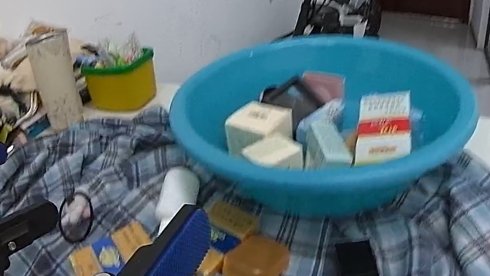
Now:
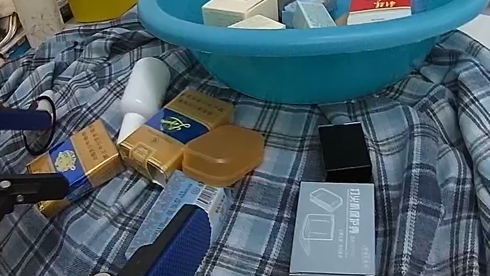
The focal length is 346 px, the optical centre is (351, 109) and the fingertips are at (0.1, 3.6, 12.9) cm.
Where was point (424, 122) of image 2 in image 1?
[421, 234]
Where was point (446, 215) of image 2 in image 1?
out of view
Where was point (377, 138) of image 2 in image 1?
[382, 248]
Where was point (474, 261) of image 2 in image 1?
out of view
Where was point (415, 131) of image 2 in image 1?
[414, 243]
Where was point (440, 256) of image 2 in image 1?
out of view
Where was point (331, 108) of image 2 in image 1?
[342, 221]
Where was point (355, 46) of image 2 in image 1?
[365, 186]
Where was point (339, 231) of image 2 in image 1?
out of view
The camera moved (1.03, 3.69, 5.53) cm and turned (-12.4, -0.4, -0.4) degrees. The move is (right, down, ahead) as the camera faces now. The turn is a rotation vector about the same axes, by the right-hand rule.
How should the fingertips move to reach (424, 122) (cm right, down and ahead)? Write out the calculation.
Match in image 1: (421, 234)
Lens distortion: too large to triangulate
Depth ≈ 24.2 cm
Right of the camera = (x - centre x) * depth / focal length = (424 - 351) * 24.2 / 346 = 5.1 cm
Down from the camera = (y - centre y) * depth / focal length = (122 - 109) * 24.2 / 346 = 0.9 cm
From the fingertips = (right, down, depth) - fingertips = (5.1, 0.9, 24.2) - (0.1, 3.6, 12.9) = (5.0, -2.7, 11.3) cm
Between the fingers? no
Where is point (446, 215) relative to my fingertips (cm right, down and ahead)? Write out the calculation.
Match in image 1: out of view, so can't triangulate
Depth ≈ 20.2 cm
Right of the camera ≈ 5.9 cm
Down from the camera ≈ 6.6 cm
From the fingertips = (right, down, depth) - fingertips = (5.9, 6.6, 20.2) - (0.1, 3.6, 12.9) = (5.8, 3.0, 7.3) cm
Between the fingers? no
